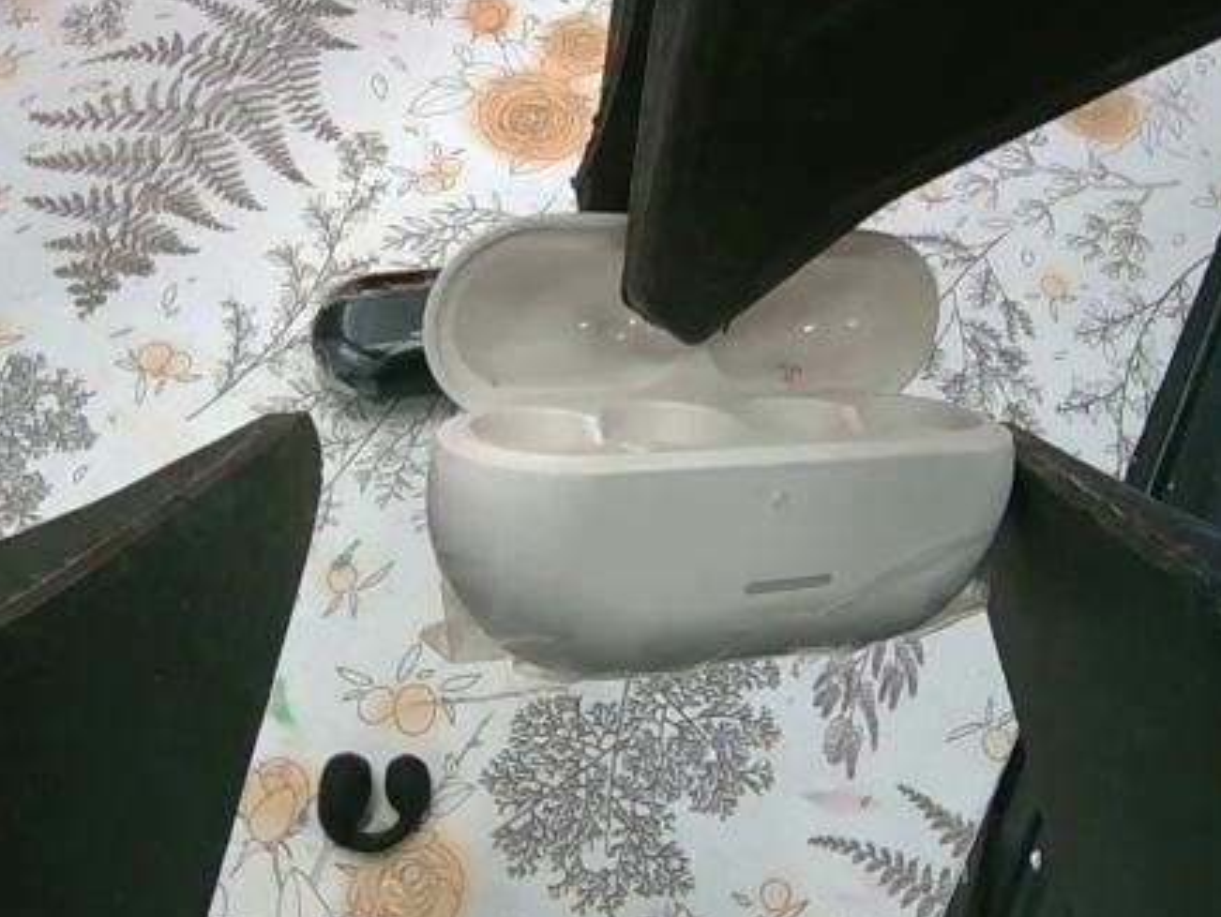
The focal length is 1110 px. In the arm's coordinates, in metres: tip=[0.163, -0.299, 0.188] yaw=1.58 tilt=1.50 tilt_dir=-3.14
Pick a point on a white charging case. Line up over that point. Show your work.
White charging case: at (656, 504)
Going straight down, the gripper lands at: (640, 444)
Error right in the image ≈ -0.003 m
Error up in the image ≈ -0.027 m
Image right, in the arm's axes = (cos(yaw), sin(yaw)) = (cos(1.58), sin(1.58)) = (-0.009, 1.000)
Image up, in the arm's axes = (-sin(yaw), cos(yaw)) = (-1.000, -0.009)
Move = error right × image right + error up × image up = -0.003 × (-0.009, 1.000) + (-0.027) × (-1.000, -0.009) = (0.027, -0.003) m
Goal = tip + move = (0.163, -0.299) + (0.027, -0.003) = (0.190, -0.302) m
Length of the move = √(0.027² + (-0.003)²) = 0.027 m
Lined up before moving (within 0.02 m)? 0.027 ≥ 0.02, so no
